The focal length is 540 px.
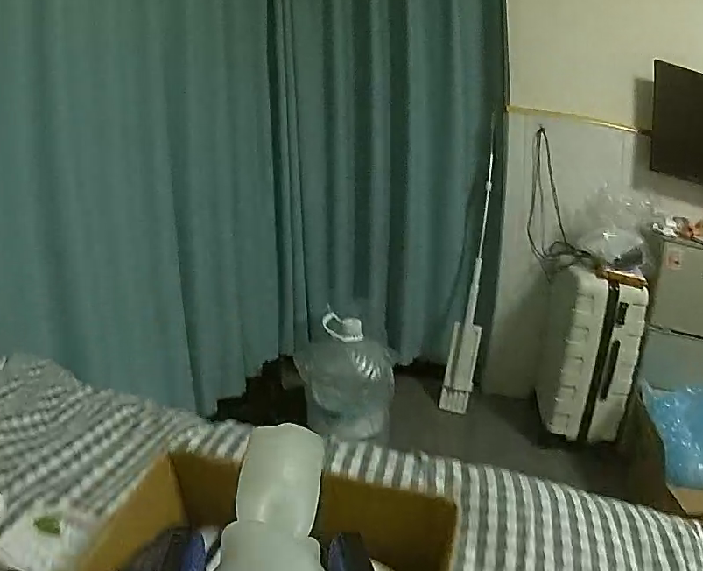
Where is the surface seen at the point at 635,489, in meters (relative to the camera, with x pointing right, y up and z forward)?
(0.934, -0.586, 1.471)

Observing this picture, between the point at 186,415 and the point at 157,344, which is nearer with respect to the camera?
the point at 186,415

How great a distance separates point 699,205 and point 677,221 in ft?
0.67

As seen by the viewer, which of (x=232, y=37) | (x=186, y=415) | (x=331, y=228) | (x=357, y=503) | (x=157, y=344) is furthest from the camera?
(x=331, y=228)

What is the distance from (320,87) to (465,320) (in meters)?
1.09

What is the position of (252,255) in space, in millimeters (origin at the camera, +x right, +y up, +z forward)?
(-376, 120, 2063)

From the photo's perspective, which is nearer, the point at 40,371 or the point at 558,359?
the point at 40,371

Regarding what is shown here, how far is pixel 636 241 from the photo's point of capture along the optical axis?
1.63 m

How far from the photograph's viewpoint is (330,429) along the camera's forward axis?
1654mm

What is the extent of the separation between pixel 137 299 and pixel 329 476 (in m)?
1.17

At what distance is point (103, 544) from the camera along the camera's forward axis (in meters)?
0.29

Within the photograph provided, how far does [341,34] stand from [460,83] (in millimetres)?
504

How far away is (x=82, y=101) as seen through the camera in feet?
3.58

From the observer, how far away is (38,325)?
103.8 cm

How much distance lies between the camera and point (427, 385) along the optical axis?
2234mm

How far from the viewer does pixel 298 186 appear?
2.20 meters

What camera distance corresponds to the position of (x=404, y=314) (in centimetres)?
226.5

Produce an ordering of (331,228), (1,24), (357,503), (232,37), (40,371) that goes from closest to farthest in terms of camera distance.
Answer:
(357,503) → (40,371) → (1,24) → (232,37) → (331,228)

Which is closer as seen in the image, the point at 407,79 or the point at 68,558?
the point at 68,558

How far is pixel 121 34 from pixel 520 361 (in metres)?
1.84

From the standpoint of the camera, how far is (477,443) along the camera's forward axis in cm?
183.2

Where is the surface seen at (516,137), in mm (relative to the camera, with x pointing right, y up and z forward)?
(636, 587, 1968)

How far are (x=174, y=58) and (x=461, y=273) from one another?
134.7 centimetres
